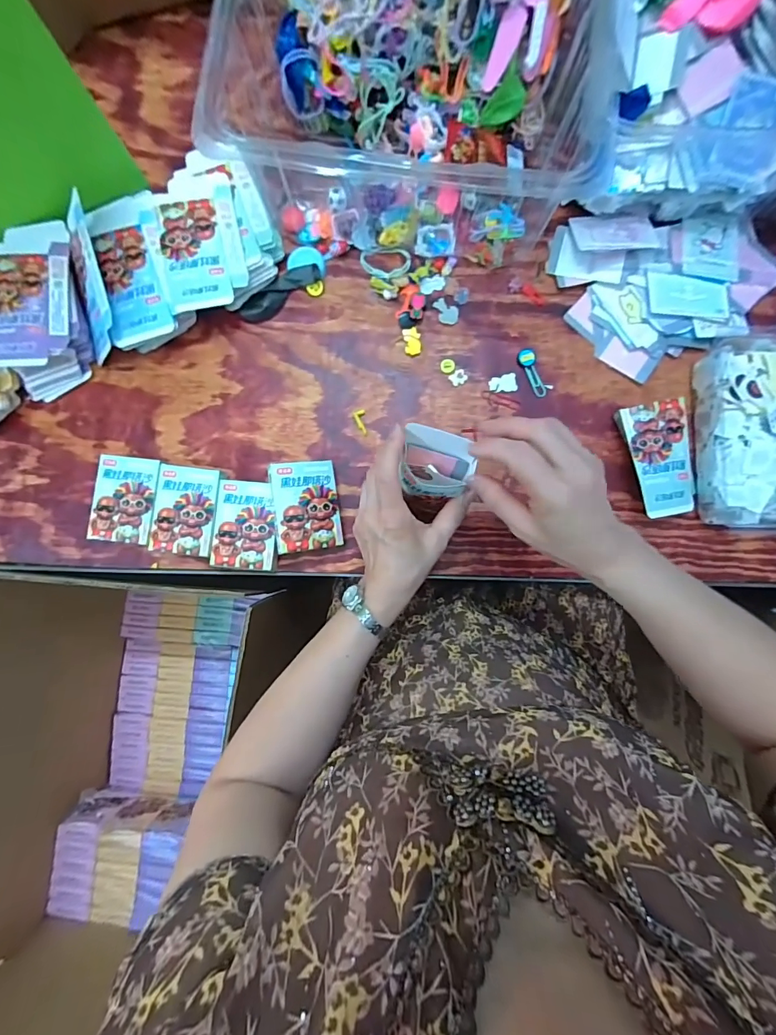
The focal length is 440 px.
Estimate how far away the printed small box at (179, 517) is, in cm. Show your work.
Opposite edges: (190, 466), (177, 556)
True size ≈ 9.8 cm
Size in pixels = √((190 − 177)² + (556 − 466)²) = 91 px
Depth = focal length × true size ÷ size in pixels = 440 × 9.8 ÷ 91 = 47.4 cm
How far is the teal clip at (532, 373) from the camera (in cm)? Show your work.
Opposite edges: (523, 349), (540, 398)
True size ≈ 5.9 cm
Size in pixels = √((540 − 523)² + (398 − 349)²) = 52 px
Depth = focal length × true size ÷ size in pixels = 440 × 5.9 ÷ 52 = 49.9 cm
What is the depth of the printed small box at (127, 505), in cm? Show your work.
Opposite edges: (129, 457), (116, 543)
True size ≈ 9.5 cm
Size in pixels = √((129 − 116)² + (543 − 457)²) = 87 px
Depth = focal length × true size ÷ size in pixels = 440 × 9.5 ÷ 87 = 48.0 cm
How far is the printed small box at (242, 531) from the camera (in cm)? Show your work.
Opposite edges: (241, 480), (241, 570)
True size ≈ 9.7 cm
Size in pixels = 570 − 480 = 90 px
Depth = focal length × true size ÷ size in pixels = 440 × 9.7 ÷ 90 = 47.4 cm
